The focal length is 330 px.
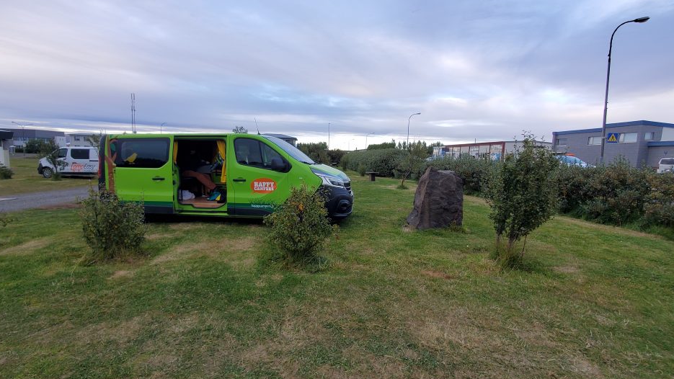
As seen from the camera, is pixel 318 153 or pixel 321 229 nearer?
pixel 321 229

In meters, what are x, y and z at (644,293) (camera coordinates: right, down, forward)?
(3.59, 1.22, 4.00)

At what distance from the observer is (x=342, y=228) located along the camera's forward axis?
696 cm

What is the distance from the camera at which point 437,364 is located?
2.53m

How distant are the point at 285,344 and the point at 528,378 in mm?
1825

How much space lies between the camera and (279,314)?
3.22 m

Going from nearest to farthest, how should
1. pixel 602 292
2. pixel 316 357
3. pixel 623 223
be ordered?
pixel 316 357, pixel 602 292, pixel 623 223

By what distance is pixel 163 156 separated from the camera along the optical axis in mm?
6899

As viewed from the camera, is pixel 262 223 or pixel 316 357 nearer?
pixel 316 357

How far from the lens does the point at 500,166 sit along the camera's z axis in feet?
15.3

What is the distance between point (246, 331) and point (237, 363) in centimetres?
44

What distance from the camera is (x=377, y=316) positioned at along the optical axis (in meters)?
3.24

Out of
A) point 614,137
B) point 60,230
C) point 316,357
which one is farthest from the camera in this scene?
point 614,137

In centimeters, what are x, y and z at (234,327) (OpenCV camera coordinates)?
(-92, 124, 296)

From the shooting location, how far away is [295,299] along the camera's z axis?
11.6ft

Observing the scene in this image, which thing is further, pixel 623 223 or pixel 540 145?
pixel 623 223

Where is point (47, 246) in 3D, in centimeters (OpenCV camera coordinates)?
(-468, 93, 527)

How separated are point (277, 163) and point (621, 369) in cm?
559

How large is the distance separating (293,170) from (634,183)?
27.2 feet

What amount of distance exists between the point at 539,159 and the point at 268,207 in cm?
471

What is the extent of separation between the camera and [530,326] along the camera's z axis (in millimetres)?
3140

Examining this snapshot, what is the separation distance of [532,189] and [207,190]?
22.8 feet

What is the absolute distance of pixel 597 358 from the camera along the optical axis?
2685 mm
